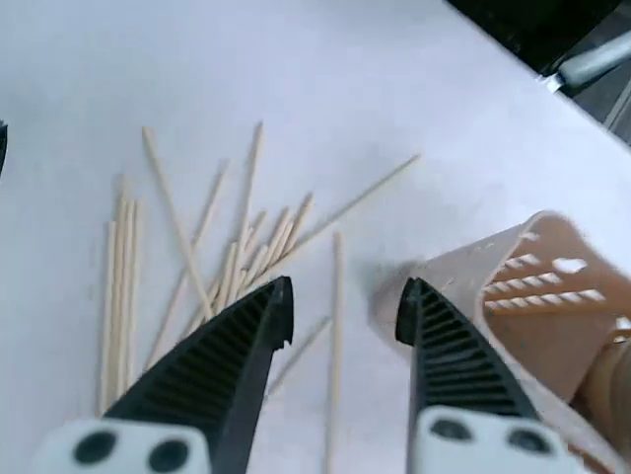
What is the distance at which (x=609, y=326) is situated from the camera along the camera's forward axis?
0.269 metres

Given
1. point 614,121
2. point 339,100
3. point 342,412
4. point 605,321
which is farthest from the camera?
point 614,121

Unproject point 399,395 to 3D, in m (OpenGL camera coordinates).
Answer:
(0.057, -0.118, -0.334)

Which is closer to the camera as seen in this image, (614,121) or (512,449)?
(512,449)

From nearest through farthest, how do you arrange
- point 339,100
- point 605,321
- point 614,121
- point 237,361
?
point 237,361, point 605,321, point 339,100, point 614,121

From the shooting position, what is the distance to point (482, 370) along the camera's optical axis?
0.094 m

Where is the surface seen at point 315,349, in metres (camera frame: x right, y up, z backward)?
(-0.006, -0.083, -0.330)

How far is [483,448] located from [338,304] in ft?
0.882

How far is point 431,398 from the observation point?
0.086 metres

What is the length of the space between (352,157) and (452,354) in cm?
29.4

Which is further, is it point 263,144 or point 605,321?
point 263,144

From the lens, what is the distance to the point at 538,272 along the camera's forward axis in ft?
0.915

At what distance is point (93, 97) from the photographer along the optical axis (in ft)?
1.126

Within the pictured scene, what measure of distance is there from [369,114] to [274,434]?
10.60 inches

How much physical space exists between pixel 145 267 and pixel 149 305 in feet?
0.091

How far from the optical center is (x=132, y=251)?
318 millimetres

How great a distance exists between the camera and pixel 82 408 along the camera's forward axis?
290mm

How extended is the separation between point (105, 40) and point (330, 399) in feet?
1.086

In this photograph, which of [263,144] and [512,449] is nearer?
[512,449]

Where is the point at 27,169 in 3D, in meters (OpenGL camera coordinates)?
(-0.212, 0.048, -0.319)

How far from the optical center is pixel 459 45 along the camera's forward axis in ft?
1.426

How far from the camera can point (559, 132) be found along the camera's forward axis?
432mm

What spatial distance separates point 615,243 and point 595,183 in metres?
0.060
